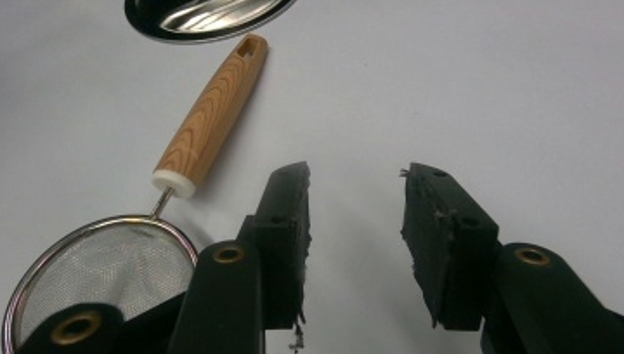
- Find the distance between the surface at (x=621, y=261) and the wooden handle near (x=214, y=118).
- 19.3 centimeters
- What distance is the surface at (x=184, y=229) from the camera at?
- 18.6 centimeters
- What is the depth value of the wooden handle near (x=214, y=118)?
- 19.1 centimeters
- What's the depth of the surface at (x=137, y=0) in this frame?
- 29.9 centimeters
